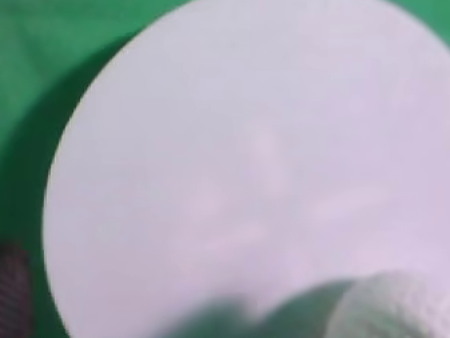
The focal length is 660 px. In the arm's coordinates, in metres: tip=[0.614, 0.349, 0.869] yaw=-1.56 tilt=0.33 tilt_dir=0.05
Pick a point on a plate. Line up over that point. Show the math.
Plate: pixel (258, 158)
Spot straight below the gripper: (270, 238)
Offset right in the picture ≈ -0.004 m
Offset up in the picture ≈ 0.021 m
Picture right, in the arm's axes = (cos(yaw), sin(yaw)) = (cos(-1.56), sin(-1.56)) = (0.011, -1.000)
Picture up, in the arm's axes = (-sin(yaw), cos(yaw)) = (1.000, 0.011)
Move = offset right × picture right + offset up × picture up = -0.004 × (0.011, -1.000) + 0.021 × (1.000, 0.011) = (0.021, 0.004) m
New position = tip + move = (0.614, 0.349) + (0.021, 0.004) = (0.635, 0.353) m
Length of the move = √(0.021² + 0.004²) = 0.021 m
Lined up before moving (within 0.02 m)? 0.021 ≥ 0.02, so no
